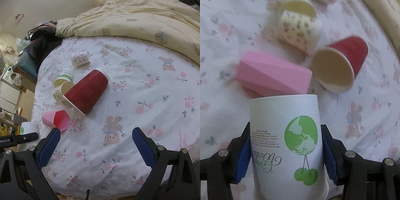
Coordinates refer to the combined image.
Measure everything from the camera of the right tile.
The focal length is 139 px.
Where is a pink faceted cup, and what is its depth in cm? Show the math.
Pixel: (272, 76)
Edge pixels: (236, 70), (308, 88)
Size in pixels = sqrt((308 - 236)^2 + (88 - 70)^2) = 74 px
Physical size ≈ 9.8 cm
Depth = focal length * physical size / size in pixels = 139 * 9.8 / 74 = 18.4 cm
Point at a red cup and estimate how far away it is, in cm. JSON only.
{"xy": [340, 66], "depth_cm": 20.7}
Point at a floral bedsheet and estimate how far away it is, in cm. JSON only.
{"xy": [200, 42], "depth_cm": 19.0}
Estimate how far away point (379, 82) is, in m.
0.33
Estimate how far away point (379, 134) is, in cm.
28.9
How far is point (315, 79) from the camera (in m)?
0.26
